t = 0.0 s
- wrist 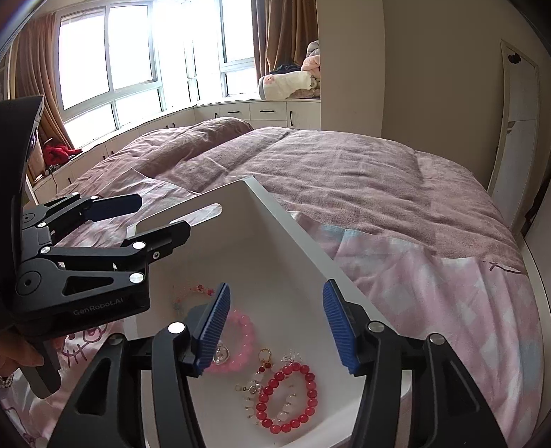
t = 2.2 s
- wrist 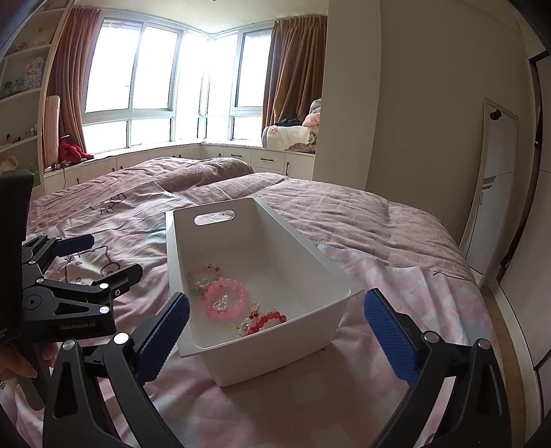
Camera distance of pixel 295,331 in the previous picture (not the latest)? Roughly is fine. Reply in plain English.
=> Approximately 0.22 meters.
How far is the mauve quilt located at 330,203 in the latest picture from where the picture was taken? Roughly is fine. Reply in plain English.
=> Roughly 0.71 meters.
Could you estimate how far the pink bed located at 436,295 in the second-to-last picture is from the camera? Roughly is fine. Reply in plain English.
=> Depth: 0.20 meters.
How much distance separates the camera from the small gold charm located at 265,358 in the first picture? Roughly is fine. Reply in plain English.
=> Roughly 0.19 meters from the viewpoint.
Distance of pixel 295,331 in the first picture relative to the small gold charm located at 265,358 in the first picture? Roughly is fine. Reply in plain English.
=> Best guess: 0.05 meters.
